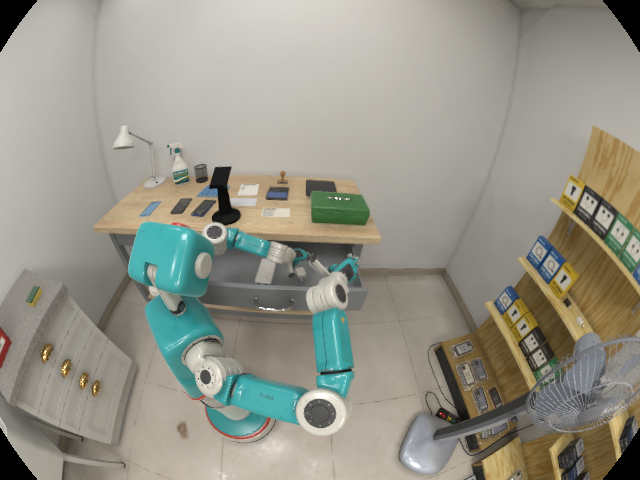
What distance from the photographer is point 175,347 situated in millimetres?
333

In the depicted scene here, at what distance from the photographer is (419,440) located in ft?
2.64

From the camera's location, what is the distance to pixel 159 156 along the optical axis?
1.18 metres

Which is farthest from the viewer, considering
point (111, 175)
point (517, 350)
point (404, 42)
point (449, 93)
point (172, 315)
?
point (111, 175)

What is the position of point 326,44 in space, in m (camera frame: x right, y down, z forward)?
(0.035, -1.056, 0.882)

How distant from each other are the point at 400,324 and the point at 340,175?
1.18m

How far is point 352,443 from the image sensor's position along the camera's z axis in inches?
34.03

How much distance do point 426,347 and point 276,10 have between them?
236.7cm

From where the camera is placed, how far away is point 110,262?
127.7 cm

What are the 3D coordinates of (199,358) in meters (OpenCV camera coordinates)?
(-0.232, 0.228, 0.345)

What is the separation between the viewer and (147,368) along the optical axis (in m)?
1.01

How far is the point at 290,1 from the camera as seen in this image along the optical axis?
0.70 metres

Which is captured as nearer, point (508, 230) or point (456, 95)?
point (456, 95)

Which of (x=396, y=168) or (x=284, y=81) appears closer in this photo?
(x=284, y=81)

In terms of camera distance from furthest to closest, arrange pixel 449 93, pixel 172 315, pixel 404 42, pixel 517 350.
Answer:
pixel 449 93
pixel 404 42
pixel 517 350
pixel 172 315

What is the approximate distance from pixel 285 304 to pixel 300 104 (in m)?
1.05

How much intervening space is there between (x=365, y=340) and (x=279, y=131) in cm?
147.3

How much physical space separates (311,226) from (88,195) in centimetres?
168.6

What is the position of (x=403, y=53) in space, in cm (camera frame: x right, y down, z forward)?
(47.9, -106.9, 90.2)

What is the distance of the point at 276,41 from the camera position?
2.798 ft

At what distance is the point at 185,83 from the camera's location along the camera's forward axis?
0.93 metres

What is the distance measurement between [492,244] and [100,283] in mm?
3092

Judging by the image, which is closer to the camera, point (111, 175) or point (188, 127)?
point (188, 127)
